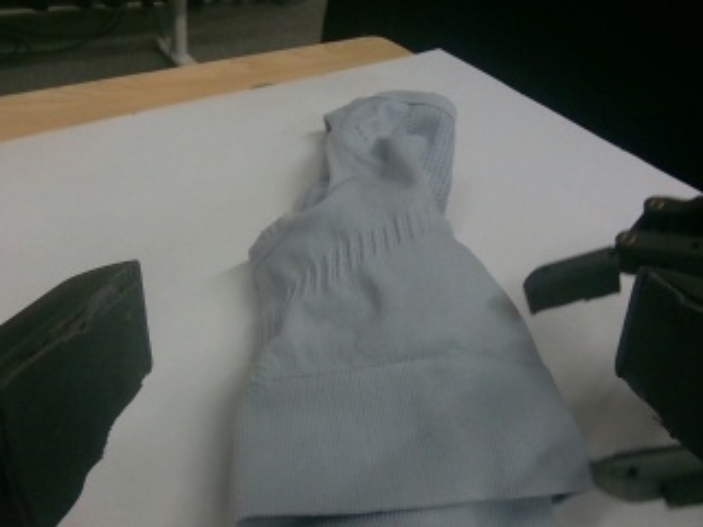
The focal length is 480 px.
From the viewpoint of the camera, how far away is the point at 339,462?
0.569ft

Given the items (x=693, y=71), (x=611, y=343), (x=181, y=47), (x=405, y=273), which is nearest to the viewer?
(x=405, y=273)

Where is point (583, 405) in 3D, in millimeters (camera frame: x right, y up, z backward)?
(127, -77, -263)

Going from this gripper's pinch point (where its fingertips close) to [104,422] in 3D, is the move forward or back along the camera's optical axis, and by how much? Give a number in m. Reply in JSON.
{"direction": "back", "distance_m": 0.040}

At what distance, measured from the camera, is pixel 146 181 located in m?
0.313

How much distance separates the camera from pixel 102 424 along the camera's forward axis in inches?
2.86

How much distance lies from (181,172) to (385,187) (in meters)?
0.156

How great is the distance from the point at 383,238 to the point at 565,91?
0.744 meters

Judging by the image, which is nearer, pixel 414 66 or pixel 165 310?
pixel 165 310

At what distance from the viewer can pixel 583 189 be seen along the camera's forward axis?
42.7 centimetres

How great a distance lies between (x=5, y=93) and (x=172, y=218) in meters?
1.503

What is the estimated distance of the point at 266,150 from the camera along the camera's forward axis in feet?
1.211

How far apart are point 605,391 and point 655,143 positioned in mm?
616

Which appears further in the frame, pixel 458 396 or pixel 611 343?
pixel 611 343

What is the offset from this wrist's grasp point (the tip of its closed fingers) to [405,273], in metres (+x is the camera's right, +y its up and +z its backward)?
(0.017, 0.003, -0.100)

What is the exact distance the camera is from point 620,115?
0.760 m

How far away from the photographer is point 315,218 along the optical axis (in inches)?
9.26

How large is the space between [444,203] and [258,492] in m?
0.228

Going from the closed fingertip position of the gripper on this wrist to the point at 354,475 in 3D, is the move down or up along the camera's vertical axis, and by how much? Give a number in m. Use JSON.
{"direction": "down", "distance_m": 0.068}

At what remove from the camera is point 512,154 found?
44.5 centimetres

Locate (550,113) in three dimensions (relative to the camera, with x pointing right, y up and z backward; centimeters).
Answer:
(21.8, 16.6, -52.9)

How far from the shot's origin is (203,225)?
296 millimetres

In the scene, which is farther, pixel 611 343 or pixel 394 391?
pixel 611 343

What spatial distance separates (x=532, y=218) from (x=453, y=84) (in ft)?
0.736

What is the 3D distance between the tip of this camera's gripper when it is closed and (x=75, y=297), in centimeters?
6.4

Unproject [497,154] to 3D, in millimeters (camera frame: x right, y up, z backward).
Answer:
(133, 99, -439)

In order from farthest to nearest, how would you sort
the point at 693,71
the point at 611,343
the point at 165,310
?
the point at 693,71 > the point at 611,343 > the point at 165,310
